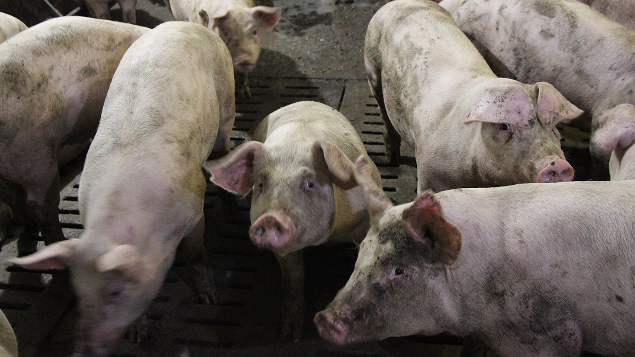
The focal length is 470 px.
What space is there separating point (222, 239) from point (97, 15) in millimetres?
3533

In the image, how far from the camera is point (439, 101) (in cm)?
272

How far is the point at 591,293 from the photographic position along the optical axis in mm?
1669

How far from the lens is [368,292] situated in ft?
5.67

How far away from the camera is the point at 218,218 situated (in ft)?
10.7

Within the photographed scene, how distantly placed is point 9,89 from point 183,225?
1.32m

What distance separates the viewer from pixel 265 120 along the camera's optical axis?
3.21m

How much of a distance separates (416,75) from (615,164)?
1.25m

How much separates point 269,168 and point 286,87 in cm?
247

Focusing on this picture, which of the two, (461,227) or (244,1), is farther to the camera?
(244,1)

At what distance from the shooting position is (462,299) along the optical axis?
175 cm

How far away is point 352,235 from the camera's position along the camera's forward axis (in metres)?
2.58

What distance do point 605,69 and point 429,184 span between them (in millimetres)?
1451

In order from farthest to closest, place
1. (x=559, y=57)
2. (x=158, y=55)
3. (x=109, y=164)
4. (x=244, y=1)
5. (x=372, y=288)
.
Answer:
1. (x=244, y=1)
2. (x=559, y=57)
3. (x=158, y=55)
4. (x=109, y=164)
5. (x=372, y=288)

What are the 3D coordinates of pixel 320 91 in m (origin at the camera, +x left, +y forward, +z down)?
(-0.03, 4.45, -0.82)

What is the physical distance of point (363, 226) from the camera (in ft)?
8.41

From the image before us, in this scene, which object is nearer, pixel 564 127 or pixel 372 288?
pixel 372 288

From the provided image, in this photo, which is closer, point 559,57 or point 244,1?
point 559,57

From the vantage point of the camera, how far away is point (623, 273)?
1.65m

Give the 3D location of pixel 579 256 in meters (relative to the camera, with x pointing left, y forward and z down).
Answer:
(-0.93, 1.68, 0.28)

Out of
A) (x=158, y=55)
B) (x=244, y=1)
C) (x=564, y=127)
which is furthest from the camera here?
(x=244, y=1)

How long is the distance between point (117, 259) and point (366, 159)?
47.7 inches

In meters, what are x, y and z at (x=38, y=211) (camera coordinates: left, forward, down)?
(1.67, 2.81, 0.20)
